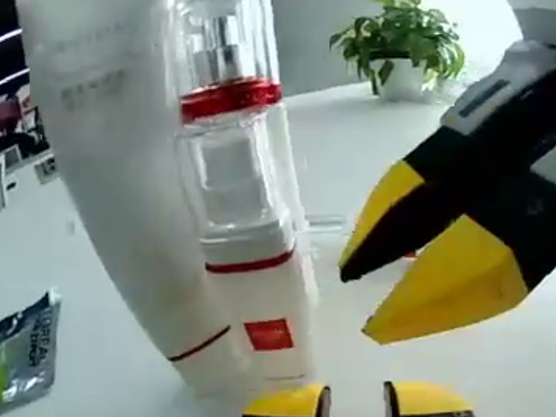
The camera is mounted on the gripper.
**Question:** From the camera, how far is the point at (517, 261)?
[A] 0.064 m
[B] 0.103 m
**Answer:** [A]

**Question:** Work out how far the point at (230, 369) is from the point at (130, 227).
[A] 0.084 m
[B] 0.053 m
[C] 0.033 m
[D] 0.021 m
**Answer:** [A]

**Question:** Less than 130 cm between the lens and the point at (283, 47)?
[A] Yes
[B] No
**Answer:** [B]

